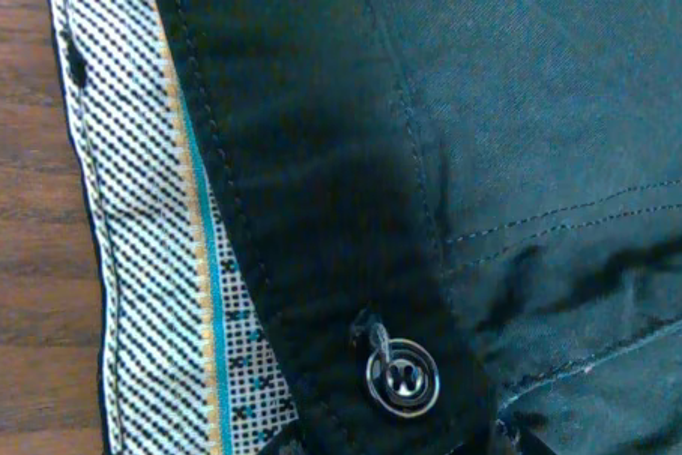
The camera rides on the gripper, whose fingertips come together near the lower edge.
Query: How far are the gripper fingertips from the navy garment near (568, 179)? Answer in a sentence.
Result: The navy garment near (568, 179) is located 0.08 metres from the end effector's fingertips.
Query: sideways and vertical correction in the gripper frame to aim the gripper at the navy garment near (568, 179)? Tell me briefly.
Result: Go 0.04 metres right and 0.04 metres up.
